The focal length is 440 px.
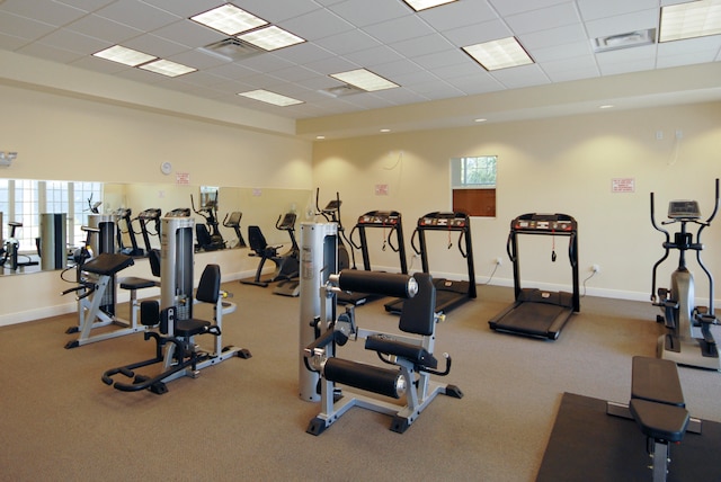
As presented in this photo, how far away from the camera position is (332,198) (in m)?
9.05

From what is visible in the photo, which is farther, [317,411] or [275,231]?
[275,231]

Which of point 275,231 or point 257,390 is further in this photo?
point 275,231

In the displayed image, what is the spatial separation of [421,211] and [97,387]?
579 centimetres

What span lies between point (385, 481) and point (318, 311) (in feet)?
3.91

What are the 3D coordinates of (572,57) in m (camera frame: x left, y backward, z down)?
(-2.30, -4.80, -1.98)

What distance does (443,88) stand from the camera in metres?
6.07

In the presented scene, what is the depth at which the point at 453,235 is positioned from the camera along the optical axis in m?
7.59

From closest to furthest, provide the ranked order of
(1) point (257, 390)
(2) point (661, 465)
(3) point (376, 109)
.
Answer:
(2) point (661, 465)
(1) point (257, 390)
(3) point (376, 109)

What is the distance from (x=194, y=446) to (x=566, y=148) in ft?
20.4

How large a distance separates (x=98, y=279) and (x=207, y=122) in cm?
342

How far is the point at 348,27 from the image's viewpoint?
4.02m

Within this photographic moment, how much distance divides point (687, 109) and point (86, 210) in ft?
25.8

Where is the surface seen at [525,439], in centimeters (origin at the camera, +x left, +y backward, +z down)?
(-99, -267, 120)

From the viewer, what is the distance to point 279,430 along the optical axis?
277 cm

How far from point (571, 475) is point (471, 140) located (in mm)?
5912

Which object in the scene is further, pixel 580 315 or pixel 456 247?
pixel 456 247

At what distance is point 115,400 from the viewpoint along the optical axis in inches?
124

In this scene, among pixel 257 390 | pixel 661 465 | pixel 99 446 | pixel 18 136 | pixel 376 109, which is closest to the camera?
pixel 661 465

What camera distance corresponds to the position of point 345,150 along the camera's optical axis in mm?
8781

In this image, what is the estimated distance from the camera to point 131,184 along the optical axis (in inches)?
241

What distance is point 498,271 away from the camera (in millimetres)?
7285

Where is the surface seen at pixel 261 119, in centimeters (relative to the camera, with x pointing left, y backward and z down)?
(169, -761, -208)
